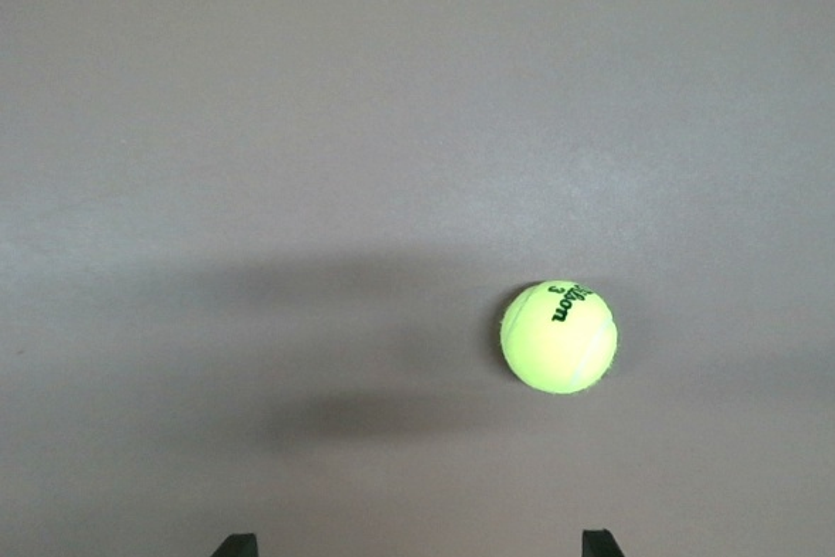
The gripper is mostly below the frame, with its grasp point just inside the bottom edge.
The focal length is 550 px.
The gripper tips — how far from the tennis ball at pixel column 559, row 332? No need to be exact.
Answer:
Roughly 0.17 m.
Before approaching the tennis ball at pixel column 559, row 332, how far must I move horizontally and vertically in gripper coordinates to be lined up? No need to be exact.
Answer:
Right by 0.07 m / up by 0.05 m.
